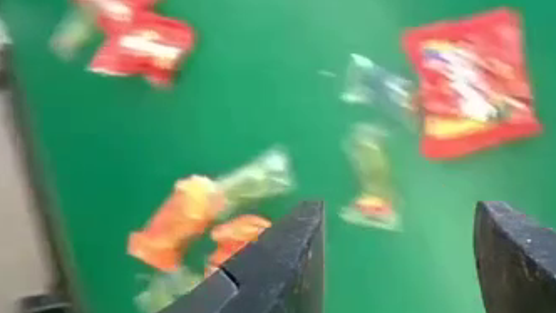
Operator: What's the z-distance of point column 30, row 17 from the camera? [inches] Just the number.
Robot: 23.7
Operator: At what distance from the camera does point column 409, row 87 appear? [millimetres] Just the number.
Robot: 384
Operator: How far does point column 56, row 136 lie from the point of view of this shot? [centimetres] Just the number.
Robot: 55.9
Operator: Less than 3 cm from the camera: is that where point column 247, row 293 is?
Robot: No.
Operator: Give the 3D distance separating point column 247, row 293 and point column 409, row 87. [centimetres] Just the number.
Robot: 33.7
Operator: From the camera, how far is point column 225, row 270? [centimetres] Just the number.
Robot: 7.8
